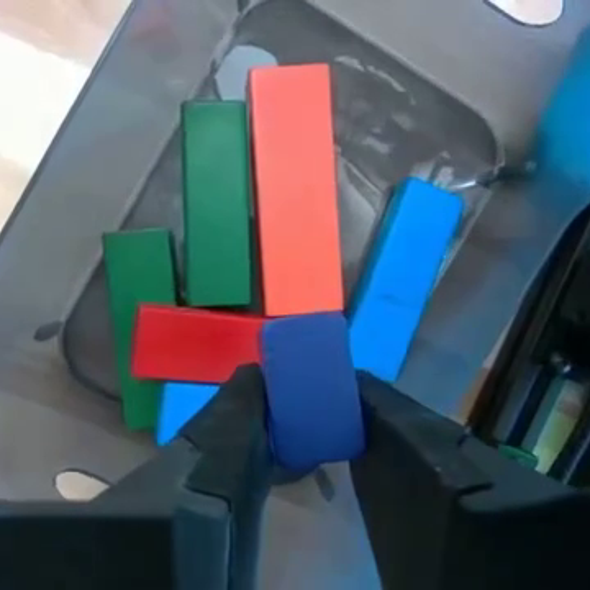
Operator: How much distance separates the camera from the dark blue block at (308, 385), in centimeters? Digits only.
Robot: 8.9
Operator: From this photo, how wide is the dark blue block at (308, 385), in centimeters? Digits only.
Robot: 1.5
